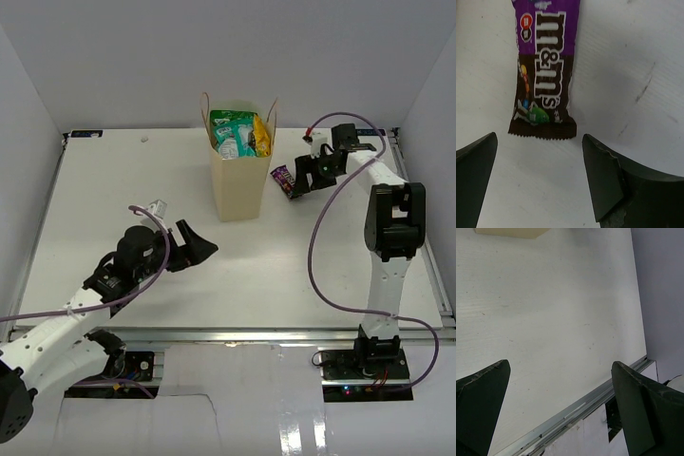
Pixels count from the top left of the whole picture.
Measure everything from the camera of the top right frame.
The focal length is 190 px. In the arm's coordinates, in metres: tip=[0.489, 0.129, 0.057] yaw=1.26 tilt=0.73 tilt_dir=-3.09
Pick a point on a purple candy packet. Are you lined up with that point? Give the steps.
Purple candy packet: pixel (546, 72)
Where the gripper would land, going straight down: (544, 132)
Offset right in the image ≈ 0.003 m
Offset up in the image ≈ 0.052 m
Image right, in the arm's axes = (cos(yaw), sin(yaw)) = (cos(1.26), sin(1.26)) = (0.306, 0.952)
Image up, in the arm's axes = (-sin(yaw), cos(yaw)) = (-0.952, 0.306)
Move = offset right * image right + offset up * image up = 0.003 * (0.306, 0.952) + 0.052 * (-0.952, 0.306) = (-0.049, 0.019) m
New position = tip + move = (0.489, 0.129) + (-0.049, 0.019) = (0.440, 0.148) m
Length of the move = sqrt((-0.049)^2 + 0.019^2) = 0.053 m
Lined up (within 0.02 m)? 0.053 >= 0.02, so no
